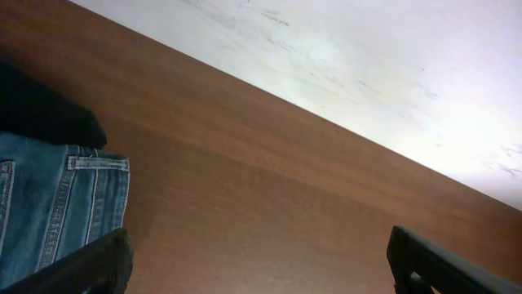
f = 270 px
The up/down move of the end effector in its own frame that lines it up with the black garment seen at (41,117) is 32 mm down.
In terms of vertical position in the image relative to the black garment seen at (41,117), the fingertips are further down.
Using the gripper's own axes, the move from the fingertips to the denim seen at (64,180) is 194 mm left, 70 mm down and 145 mm forward.
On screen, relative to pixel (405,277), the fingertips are higher.
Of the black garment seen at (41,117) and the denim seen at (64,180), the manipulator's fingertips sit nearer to the denim.
